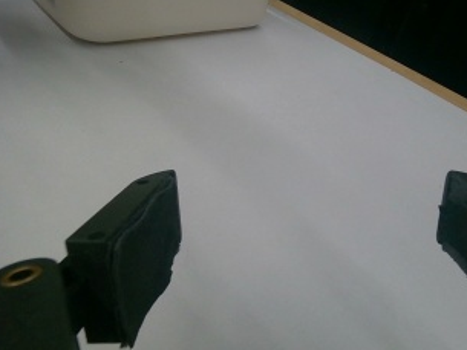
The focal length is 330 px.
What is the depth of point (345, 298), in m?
0.17
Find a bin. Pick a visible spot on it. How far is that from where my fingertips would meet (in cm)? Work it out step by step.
Where the fingertips would meet: pixel (307, 185), depth: about 11.2 cm
Bin: pixel (147, 6), depth: about 32.0 cm
Ahead = object depth - fingertip depth = 32.0 - 11.2 = 20.8 cm
Right of the fingertips: about -13.8 cm
Down from the fingertips: about -16.1 cm
Straight-line distance = sqrt(ahead^2 + right^2 + down^2) = sqrt(20.8^2 + (-13.8)^2 + (-16.1)^2) = 29.7 cm
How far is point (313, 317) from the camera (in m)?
0.16
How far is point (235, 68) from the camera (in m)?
0.34
